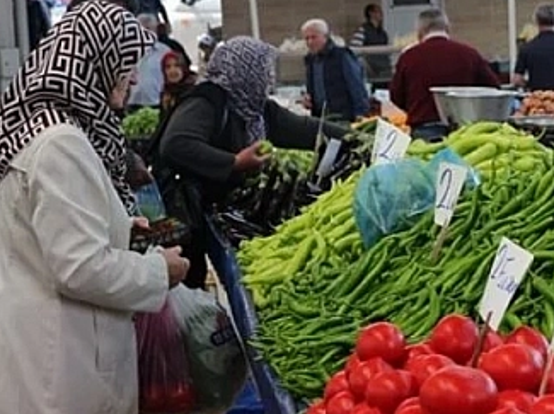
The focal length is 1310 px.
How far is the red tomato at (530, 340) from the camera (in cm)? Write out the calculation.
Endpoints: (506, 336), (548, 349)
Actual size ~ 7.9 cm
Size in the image = sqrt((548 - 506)**2 + (349 - 336)**2) = 44 px
Distance from the camera = focal length * actual size / size in the image = 1310 * 7.9 / 44 = 235.2 cm
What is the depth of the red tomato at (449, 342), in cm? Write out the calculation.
Endpoints: (431, 331), (474, 353)
Actual size ~ 8.9 cm
Size in the image = sqrt((474 - 431)**2 + (353 - 331)**2) = 48 px
Distance from the camera = focal length * actual size / size in the image = 1310 * 8.9 / 48 = 242.9 cm
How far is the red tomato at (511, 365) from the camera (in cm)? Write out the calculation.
Endpoints: (478, 366), (543, 366)
Actual size ~ 10.8 cm
Size in the image = 543 - 478 = 65 px
Distance from the camera = focal length * actual size / size in the image = 1310 * 10.8 / 65 = 217.7 cm
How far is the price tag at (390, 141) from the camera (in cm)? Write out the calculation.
Endpoints: (381, 118), (381, 162)
Actual size ~ 14.5 cm
Size in the image = 162 - 118 = 44 px
Distance from the camera = focal length * actual size / size in the image = 1310 * 14.5 / 44 = 431.7 cm
